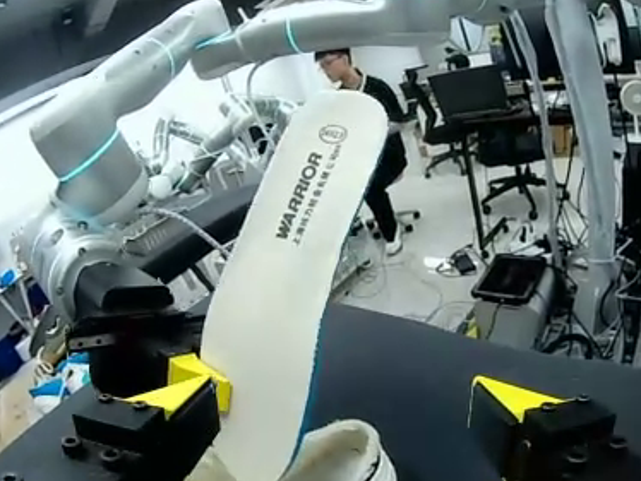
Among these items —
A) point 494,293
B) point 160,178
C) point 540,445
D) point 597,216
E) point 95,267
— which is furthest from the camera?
point 160,178

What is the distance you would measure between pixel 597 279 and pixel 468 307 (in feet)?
2.437

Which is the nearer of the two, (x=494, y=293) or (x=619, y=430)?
(x=619, y=430)

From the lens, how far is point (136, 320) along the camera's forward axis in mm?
233

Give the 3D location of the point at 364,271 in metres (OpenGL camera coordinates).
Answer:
(0.268, -0.189, -2.213)

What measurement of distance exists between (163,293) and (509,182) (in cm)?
253.0

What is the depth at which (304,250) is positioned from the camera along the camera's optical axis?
187 millimetres

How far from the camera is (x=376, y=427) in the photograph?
0.287 meters

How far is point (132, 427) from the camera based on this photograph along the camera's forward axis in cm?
6.3

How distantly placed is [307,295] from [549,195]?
41.99 inches

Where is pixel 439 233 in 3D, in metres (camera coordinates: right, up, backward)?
(0.796, 0.050, -2.341)

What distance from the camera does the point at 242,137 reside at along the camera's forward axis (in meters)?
2.017

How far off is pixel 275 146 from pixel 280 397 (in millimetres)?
1841

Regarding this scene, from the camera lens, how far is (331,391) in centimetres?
35.0

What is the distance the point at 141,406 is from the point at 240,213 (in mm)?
1326

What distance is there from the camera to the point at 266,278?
0.195 m

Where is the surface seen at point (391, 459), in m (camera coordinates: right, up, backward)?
(0.055, -0.177, -0.251)

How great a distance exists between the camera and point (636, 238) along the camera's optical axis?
0.946 m

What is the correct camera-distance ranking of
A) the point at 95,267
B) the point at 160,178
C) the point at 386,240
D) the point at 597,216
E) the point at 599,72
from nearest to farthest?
the point at 95,267, the point at 599,72, the point at 597,216, the point at 160,178, the point at 386,240

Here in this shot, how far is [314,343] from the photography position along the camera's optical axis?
0.566ft

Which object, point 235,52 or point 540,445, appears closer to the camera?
point 540,445

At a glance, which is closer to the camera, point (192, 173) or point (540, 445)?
point (540, 445)

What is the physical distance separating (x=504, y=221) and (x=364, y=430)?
2110 millimetres
